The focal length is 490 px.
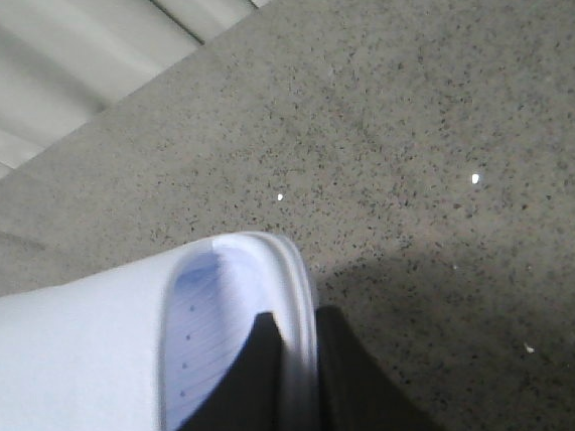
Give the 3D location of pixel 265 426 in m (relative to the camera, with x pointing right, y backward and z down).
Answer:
(-0.003, -0.070, 0.030)

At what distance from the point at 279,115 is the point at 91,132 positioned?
314 millimetres

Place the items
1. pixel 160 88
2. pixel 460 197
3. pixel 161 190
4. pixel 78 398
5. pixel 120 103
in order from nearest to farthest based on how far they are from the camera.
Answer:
pixel 78 398 < pixel 460 197 < pixel 161 190 < pixel 160 88 < pixel 120 103

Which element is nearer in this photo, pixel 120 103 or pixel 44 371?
pixel 44 371

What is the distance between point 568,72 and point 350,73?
0.463 feet

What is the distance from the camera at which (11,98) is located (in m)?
0.58

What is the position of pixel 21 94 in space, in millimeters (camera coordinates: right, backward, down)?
(-307, -581, -140)

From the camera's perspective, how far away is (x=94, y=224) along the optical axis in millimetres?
481

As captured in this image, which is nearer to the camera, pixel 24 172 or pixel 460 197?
pixel 460 197

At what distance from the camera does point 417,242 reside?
24.9 centimetres

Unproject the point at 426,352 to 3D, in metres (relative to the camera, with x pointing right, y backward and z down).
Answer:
(0.063, -0.221, 0.062)

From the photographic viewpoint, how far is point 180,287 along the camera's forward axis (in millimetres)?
149

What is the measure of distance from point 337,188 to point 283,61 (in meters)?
0.15

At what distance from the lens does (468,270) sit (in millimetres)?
226

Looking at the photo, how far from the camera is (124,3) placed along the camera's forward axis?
1.553ft

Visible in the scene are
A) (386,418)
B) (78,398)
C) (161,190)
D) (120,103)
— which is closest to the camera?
(386,418)

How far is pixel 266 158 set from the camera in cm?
35.9

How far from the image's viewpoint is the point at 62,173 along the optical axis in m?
0.59

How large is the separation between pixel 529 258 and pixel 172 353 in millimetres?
154

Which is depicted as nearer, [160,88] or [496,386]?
[496,386]

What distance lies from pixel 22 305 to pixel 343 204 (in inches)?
6.99

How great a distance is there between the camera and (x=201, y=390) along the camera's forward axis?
0.14 m

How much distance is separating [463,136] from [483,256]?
7.0 centimetres
